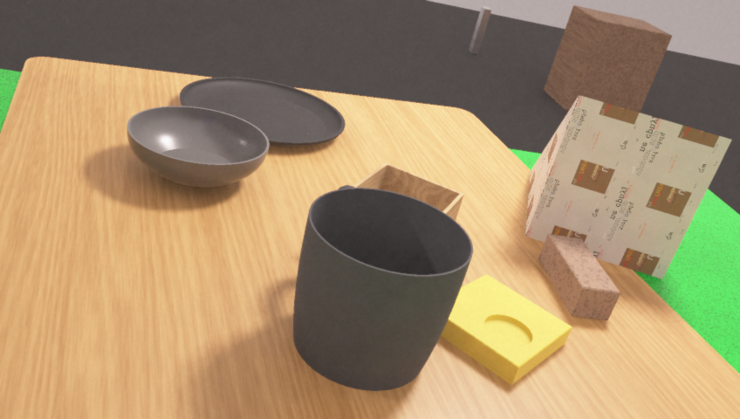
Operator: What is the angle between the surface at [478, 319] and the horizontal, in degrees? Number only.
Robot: 0
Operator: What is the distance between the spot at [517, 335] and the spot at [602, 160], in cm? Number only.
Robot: 16
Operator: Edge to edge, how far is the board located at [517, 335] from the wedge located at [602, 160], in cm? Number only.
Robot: 10
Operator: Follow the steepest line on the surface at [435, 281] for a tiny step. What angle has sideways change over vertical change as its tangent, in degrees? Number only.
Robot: 0
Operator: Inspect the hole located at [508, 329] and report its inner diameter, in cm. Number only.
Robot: 3
